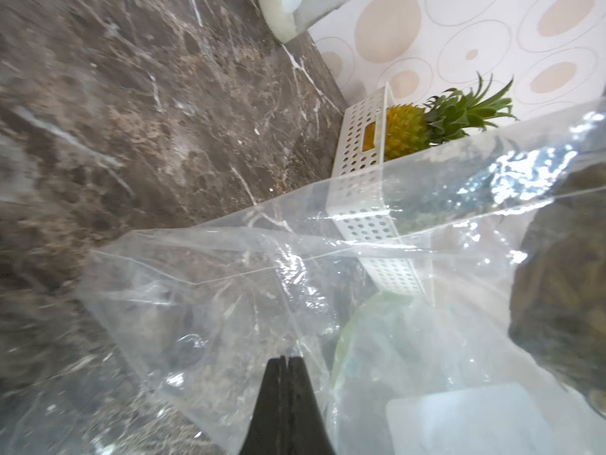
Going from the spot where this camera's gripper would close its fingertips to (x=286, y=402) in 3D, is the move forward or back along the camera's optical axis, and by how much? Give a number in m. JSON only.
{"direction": "back", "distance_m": 0.023}

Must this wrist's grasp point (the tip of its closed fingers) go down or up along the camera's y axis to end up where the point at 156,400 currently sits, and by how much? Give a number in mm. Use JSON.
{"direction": "down", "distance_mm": 47}

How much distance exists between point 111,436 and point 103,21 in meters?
0.223

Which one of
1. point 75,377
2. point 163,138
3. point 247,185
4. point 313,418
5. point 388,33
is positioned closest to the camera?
point 313,418

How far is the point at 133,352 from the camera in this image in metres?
0.139

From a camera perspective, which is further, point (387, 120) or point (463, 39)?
point (463, 39)

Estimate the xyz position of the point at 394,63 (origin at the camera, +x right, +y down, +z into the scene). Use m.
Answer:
(0.168, -0.288, 0.491)

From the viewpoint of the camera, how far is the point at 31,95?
114mm

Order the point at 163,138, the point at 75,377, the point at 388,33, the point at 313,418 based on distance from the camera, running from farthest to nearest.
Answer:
the point at 388,33
the point at 163,138
the point at 75,377
the point at 313,418

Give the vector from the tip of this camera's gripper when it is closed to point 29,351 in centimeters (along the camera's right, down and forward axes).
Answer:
(-11.4, 0.1, 0.8)

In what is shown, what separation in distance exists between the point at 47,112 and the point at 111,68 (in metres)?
0.048

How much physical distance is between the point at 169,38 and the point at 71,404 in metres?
0.225

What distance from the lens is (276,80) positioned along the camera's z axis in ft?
0.995

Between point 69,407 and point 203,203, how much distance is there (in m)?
0.130

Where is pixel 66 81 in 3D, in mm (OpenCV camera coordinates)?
(-127, -74, 127)

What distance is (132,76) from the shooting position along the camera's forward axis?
15.7 centimetres

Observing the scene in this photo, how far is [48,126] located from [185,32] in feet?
0.433

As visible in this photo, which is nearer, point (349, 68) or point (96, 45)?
point (96, 45)

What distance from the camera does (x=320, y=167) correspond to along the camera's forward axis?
0.371 m

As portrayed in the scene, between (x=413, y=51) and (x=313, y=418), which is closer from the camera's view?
(x=313, y=418)

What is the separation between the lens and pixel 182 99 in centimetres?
18.8

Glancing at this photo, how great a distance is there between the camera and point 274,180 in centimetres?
27.4

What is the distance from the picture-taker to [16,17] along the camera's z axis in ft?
0.369

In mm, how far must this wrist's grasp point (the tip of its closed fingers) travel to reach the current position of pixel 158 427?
111

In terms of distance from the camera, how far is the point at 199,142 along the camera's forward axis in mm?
195

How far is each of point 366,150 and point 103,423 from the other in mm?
373

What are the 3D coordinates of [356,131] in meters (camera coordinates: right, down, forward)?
(0.085, -0.145, 0.419)
